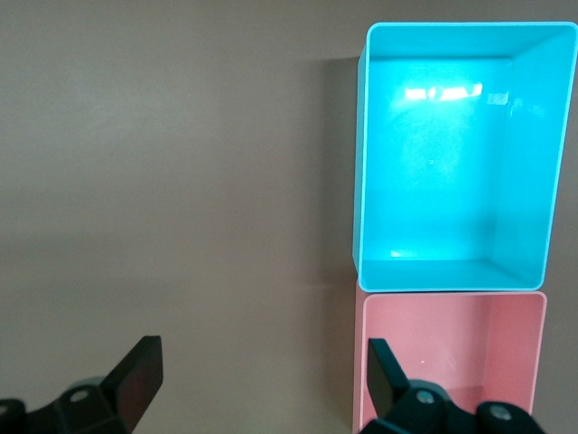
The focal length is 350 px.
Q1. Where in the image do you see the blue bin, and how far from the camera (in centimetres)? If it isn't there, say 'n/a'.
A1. column 361, row 163, 42.9 cm

